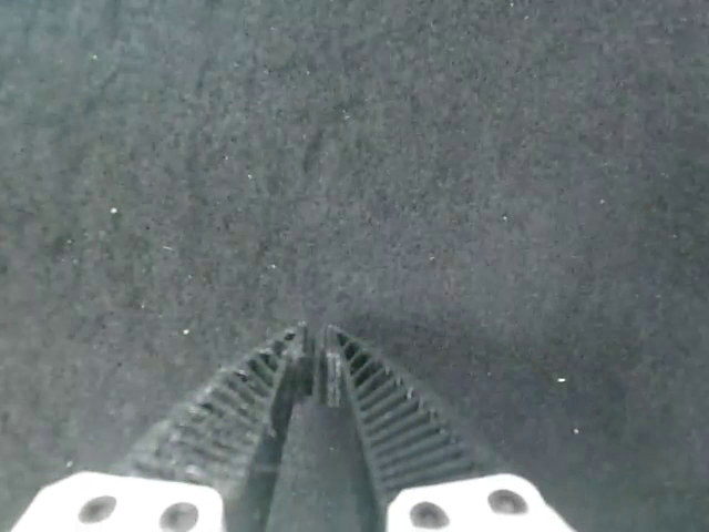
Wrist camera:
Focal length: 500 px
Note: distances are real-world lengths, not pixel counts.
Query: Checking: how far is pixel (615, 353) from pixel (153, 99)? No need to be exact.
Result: 14 cm
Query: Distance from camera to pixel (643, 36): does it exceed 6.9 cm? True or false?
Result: true
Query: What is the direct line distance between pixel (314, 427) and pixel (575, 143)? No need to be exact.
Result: 10 cm
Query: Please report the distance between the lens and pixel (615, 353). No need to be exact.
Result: 13 cm
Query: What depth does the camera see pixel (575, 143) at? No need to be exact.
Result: 14 cm
